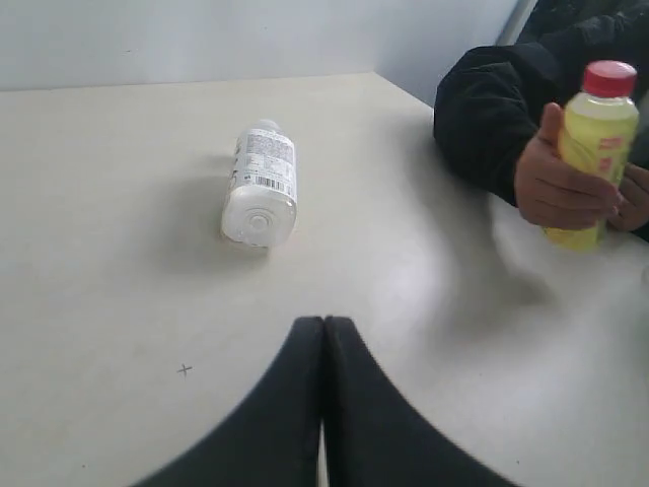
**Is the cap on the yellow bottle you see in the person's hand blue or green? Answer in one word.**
Red

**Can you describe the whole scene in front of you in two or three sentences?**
A white bottle with a printed label lies on its side on a pale tabletop. On the right, a person in dark clothing holds a yellow bottle with a red cap. A dark pointed shape, probably part of my gripper, reaches up from the bottom of the view.

**Tell me if pixel (599, 73) is beyond 20 cm from the camera. Return a boolean.**
True

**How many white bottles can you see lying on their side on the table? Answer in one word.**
One

**how far past the yellow red-capped bottle at (598, 142) is the dark sleeve at (487, 112), depth-wise**
About 19.7 cm

**Is pixel (389, 18) in front of pixel (98, 355), as seen from the camera? Return a boolean.**
False

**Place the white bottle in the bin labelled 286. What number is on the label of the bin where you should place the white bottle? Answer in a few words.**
Bin label 286

